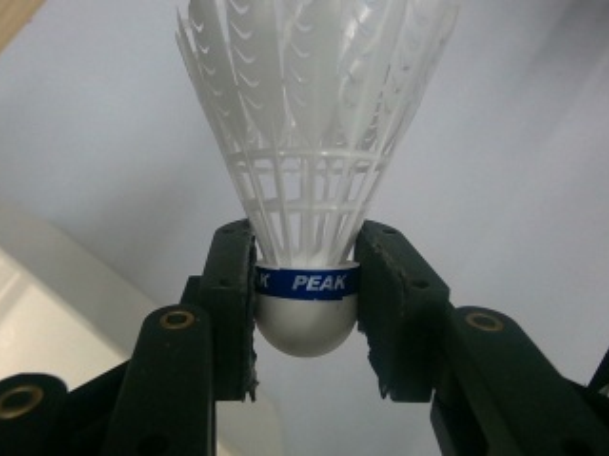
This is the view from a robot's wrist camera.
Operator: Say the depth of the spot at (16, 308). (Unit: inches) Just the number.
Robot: 10.9
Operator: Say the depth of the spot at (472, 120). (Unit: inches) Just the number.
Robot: 12.6
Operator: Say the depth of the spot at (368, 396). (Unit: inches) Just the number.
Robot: 11.3
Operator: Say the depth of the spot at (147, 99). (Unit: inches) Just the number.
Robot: 12.6
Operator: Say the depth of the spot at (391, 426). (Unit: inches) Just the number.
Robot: 11.2
